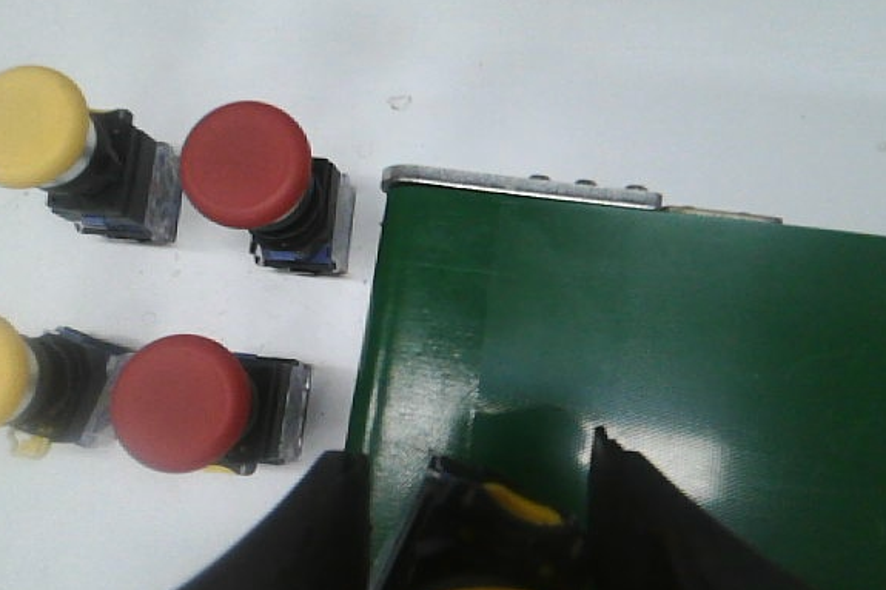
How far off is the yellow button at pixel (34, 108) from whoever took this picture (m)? I'd estimate 0.222 meters.
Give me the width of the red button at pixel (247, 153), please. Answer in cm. Just about 3.7 centimeters.
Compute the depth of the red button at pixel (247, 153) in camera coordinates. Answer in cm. It's roughly 21.7 centimeters from the lens.
